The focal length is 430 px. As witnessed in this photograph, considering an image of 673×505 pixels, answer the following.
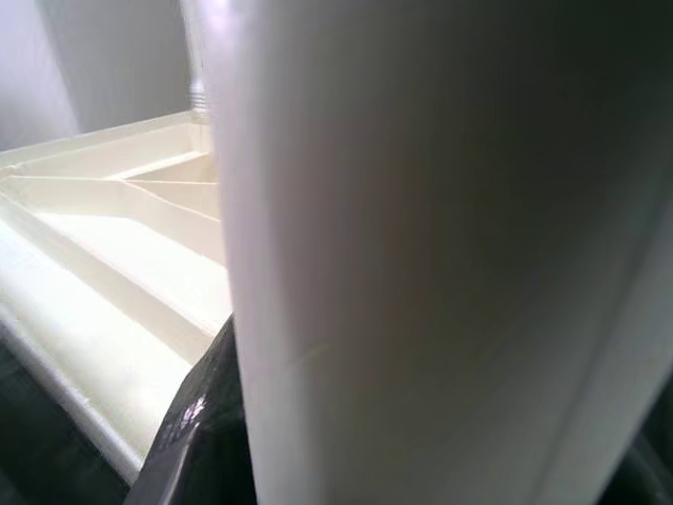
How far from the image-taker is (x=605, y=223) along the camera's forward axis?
0.05 metres

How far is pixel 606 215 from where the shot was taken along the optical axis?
0.04m

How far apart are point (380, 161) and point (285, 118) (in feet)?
0.04

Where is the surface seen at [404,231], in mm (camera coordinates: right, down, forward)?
(8, -2, 46)

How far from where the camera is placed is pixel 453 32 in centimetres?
4.1

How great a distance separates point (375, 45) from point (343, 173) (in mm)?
13

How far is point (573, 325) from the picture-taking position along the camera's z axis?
51mm

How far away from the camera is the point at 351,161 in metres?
0.05

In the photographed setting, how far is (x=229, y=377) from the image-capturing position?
6.3 cm

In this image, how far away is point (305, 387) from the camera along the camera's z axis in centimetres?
5.6

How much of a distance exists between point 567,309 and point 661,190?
16 millimetres

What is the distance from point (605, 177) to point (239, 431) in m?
0.06

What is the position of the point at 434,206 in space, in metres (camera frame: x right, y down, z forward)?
(0.011, -0.004, 0.045)

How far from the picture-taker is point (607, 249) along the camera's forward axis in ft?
0.15

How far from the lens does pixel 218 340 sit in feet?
0.23

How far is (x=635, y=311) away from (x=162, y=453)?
0.07 m

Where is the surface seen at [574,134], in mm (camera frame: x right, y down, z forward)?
(24, -11, 42)
